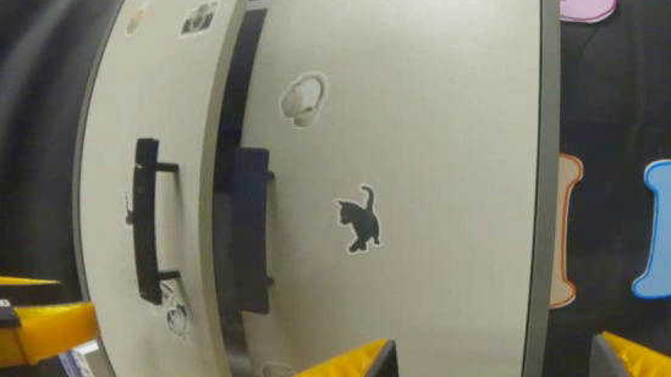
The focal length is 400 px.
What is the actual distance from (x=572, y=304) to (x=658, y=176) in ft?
1.051

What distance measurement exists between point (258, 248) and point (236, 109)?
15.5 cm

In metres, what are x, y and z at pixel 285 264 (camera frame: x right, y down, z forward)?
(-0.047, 0.072, 0.334)

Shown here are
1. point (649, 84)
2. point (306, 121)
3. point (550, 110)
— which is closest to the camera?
point (550, 110)

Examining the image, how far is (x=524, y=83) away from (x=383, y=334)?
258mm

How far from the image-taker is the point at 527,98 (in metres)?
0.263

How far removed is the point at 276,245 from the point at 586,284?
0.571 metres

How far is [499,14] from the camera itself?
270 millimetres

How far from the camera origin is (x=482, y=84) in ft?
0.902

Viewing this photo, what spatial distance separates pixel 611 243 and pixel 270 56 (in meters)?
0.639

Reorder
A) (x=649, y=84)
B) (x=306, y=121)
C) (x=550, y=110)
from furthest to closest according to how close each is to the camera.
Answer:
(x=649, y=84), (x=306, y=121), (x=550, y=110)

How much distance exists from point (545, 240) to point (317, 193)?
0.187 metres

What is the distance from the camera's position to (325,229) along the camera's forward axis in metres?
0.319

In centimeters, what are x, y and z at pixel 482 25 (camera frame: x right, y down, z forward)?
(10.9, -15.3, 27.5)

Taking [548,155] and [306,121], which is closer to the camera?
[548,155]

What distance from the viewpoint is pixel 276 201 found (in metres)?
0.337

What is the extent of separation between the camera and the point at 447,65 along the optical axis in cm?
28.5

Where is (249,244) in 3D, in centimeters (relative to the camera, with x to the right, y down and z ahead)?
(-6.6, 4.6, 28.5)

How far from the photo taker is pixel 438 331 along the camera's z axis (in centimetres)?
28.7

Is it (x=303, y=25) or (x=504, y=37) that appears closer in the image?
(x=504, y=37)

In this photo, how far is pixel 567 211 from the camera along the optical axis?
583mm

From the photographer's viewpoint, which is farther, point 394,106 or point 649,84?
point 649,84

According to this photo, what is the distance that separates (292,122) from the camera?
0.333m
